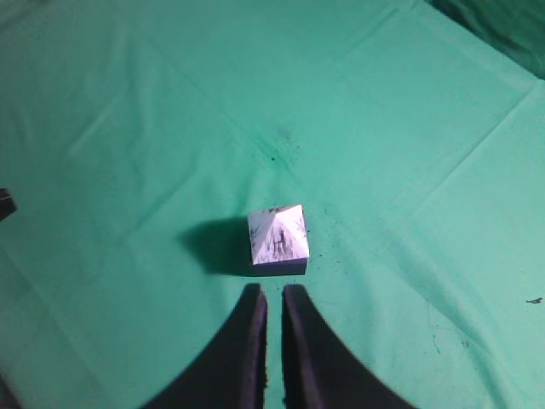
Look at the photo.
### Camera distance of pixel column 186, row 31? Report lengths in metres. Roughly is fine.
It's about 0.65 metres away.

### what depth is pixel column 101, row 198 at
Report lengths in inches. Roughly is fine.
I'd say 21 inches.

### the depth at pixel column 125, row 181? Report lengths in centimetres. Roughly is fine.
It's about 54 centimetres away.

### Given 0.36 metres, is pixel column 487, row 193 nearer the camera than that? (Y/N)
N.

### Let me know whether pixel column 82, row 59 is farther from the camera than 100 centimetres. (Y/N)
N.

